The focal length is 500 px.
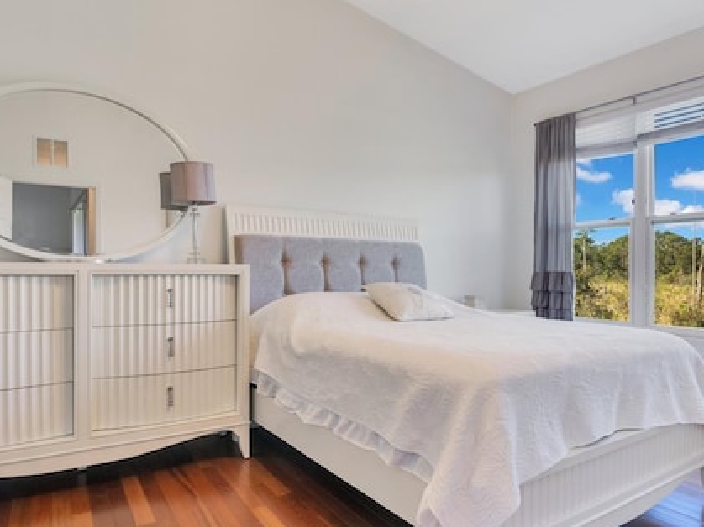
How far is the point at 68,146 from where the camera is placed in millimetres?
2794

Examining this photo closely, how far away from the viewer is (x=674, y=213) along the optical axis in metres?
3.33

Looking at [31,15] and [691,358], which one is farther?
[31,15]

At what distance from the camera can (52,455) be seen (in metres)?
2.31

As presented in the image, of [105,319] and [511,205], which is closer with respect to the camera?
[105,319]

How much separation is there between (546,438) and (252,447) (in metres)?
1.98

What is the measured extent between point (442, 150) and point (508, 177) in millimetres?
781

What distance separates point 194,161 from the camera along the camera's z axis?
294cm

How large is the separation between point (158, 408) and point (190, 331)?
1.34 feet

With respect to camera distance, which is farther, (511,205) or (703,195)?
(511,205)

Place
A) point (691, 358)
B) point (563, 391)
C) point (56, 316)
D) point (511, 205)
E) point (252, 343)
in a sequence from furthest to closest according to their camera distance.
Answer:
point (511, 205) → point (252, 343) → point (56, 316) → point (691, 358) → point (563, 391)

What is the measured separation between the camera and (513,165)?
4484 mm

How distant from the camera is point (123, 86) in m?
2.97

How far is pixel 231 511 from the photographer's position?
6.79 ft

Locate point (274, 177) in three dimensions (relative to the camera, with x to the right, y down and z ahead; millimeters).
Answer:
(-493, -562, 3380)

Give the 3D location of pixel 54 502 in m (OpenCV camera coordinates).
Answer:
(-1.27, 1.04, 2.23)

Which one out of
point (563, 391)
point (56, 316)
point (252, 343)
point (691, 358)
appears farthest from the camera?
point (252, 343)

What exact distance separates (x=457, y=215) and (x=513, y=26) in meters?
1.46

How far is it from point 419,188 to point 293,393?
7.19 ft

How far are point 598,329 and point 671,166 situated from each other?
198 centimetres

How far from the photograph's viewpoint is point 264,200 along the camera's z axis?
3.34 m

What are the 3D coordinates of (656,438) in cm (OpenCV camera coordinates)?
(114, 66, 172)

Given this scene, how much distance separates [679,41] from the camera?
3247mm
